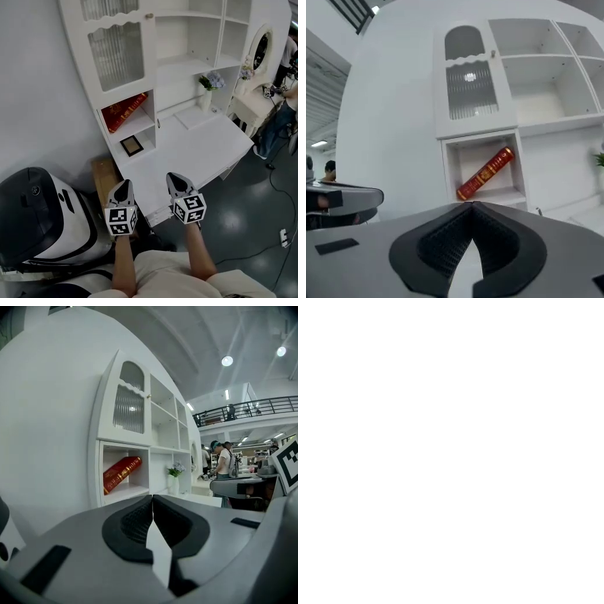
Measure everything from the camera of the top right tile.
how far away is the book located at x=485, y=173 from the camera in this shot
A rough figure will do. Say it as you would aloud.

forty-seven centimetres

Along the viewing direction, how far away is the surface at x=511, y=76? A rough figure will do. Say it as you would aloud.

fifty-seven centimetres

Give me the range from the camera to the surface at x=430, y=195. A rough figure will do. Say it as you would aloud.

seventy-one centimetres

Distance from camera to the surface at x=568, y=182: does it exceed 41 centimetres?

yes

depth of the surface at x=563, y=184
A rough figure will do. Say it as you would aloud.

fifty-four centimetres

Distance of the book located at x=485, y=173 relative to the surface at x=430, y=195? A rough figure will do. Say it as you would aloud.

thirty-nine centimetres

